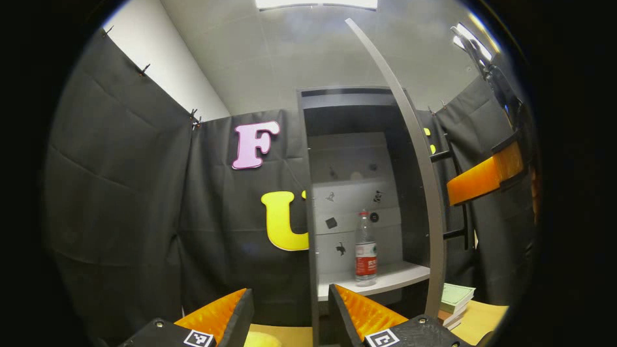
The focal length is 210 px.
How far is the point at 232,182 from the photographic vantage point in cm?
116.0

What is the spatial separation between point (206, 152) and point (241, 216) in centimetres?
61.3

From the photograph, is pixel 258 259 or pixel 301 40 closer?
pixel 258 259

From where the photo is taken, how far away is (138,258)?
73.7cm

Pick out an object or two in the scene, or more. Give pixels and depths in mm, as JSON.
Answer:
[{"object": "cabinet", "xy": [324, 211], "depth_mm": 792}]

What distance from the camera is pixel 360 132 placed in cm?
88.4

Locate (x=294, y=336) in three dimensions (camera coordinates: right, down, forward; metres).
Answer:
(-0.041, 0.828, 0.650)

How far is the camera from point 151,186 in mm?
997

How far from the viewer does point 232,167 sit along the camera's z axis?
120.2cm

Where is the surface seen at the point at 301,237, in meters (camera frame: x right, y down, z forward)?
(-0.032, 0.359, 0.977)

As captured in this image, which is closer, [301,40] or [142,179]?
[142,179]

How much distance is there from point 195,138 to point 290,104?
7.042 ft

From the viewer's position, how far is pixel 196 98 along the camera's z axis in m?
2.317

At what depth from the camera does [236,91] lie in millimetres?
2997

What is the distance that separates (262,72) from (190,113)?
1519 mm

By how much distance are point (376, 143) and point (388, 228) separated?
0.414 m

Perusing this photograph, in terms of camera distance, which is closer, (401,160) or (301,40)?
(401,160)

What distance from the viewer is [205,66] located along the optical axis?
2.403 m
